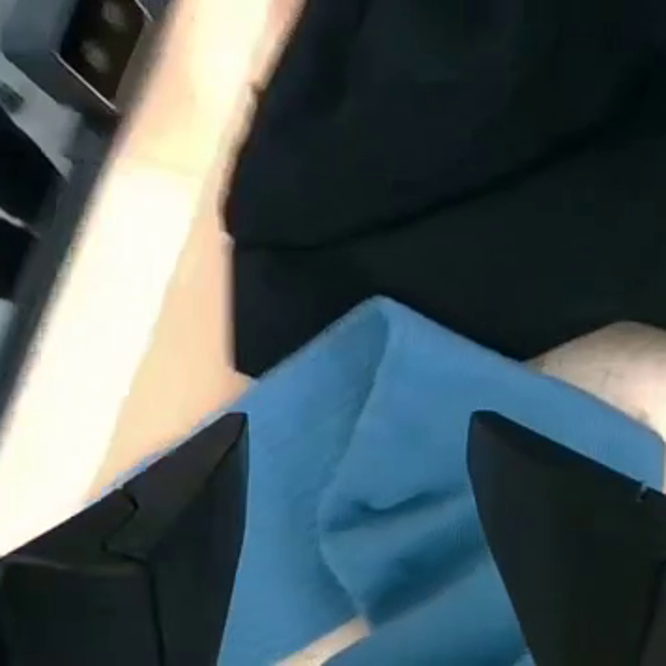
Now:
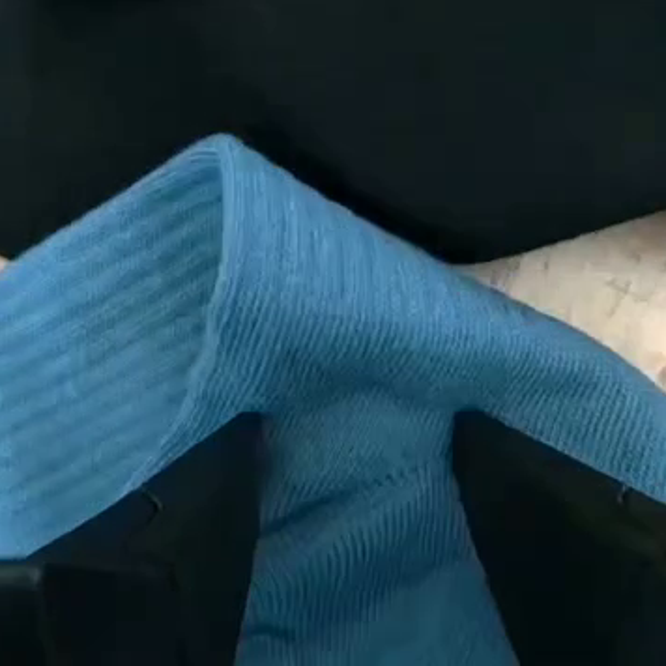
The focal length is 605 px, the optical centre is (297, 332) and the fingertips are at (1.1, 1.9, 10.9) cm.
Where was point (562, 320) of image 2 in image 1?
[570, 384]
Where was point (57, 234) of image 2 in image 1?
[281, 362]
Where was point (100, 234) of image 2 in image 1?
[308, 357]
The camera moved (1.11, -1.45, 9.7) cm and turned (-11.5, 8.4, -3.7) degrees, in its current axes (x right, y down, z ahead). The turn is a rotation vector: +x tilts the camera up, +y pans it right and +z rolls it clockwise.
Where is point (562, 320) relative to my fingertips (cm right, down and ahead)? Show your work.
In image 1: (570, 384)
Lens distortion: small
With the camera's turn undone = (570, 384) rotated by (11.5, -8.4, 3.7) degrees = (469, 276)
Disparity in x = 469 - 562 = -93 px
Pixels from centre = 469 - 297 = 172 px
Depth = (focal length × move right - pixels from centre × move ahead) / disparity = (605 × 1.11 - 172 × 9.7) / (-93) = (671.55 - 1668.4) / (-93) = -996.85 / (-93) = 10.7 cm
Right of the camera = (x - centre x) × depth / focal length = (562 - 297) × 10.7 / 605 = 4.7 cm
Down from the camera = (y - centre y) × depth / focal length = (320 - 332) × 10.7 / 605 = -0.2 cm
From the fingertips = (right, down, depth) - fingertips = (4.7, -0.2, 10.7) - (1.1, 1.9, 10.9) = (3.6, -2.1, -0.2) cm
Between the fingers? no
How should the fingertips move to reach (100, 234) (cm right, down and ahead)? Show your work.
In image 1: (308, 357)
Lens distortion: small
With the camera's turn undone = (308, 357) rotated by (11.5, -8.4, 3.7) degrees = (221, 232)
Disparity in x = 221 - 100 = 121 px
Pixels from centre = 221 - 297 = -76 px
Depth = (focal length × move right - pixels from centre × move ahead) / disparity = (605 × 1.11 - (-76) × 9.7) / 121 = (671.55 - (-737.2)) / 121 = 1408.75 / 121 = 11.6 cm
Right of the camera = (x - centre x) × depth / focal length = (100 - 297) × 11.6 / 605 = -3.8 cm
Down from the camera = (y - centre y) × depth / focal length = (234 - 332) × 11.6 / 605 = -1.9 cm
From the fingertips = (right, down, depth) - fingertips = (-3.8, -1.9, 11.6) - (1.1, 1.9, 10.9) = (-4.9, -3.8, 0.7) cm
Between the fingers? no
